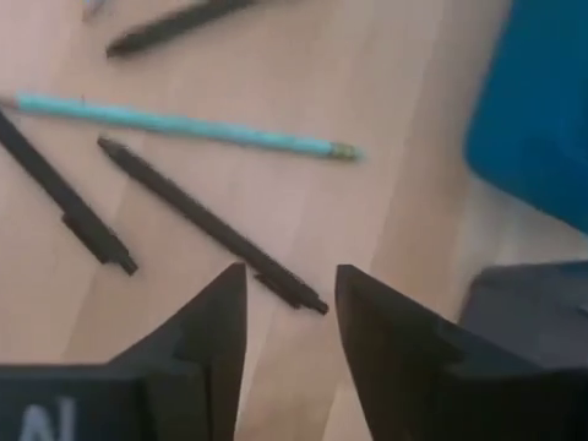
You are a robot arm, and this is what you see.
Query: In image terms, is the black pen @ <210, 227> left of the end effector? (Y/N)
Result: Y.
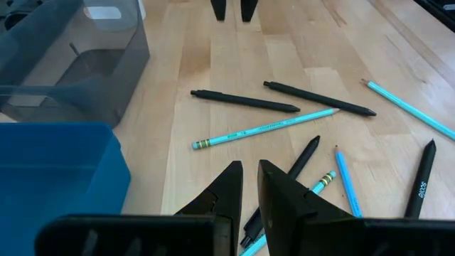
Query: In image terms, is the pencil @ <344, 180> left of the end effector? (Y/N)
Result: N.
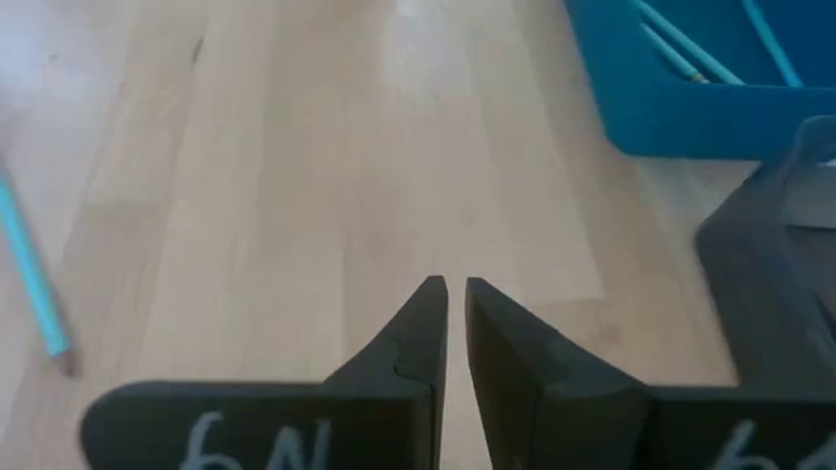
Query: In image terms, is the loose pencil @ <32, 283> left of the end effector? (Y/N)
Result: Y.
